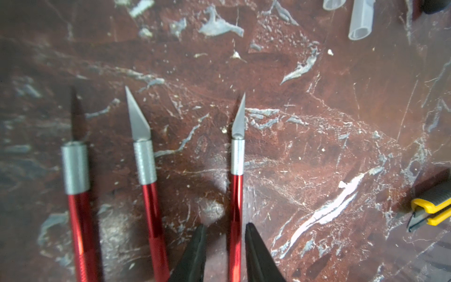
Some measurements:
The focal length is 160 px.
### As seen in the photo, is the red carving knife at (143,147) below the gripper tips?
no

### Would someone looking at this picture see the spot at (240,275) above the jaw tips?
no

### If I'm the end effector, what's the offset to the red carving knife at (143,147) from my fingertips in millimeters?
39 to the left, 51 up, 4 forward

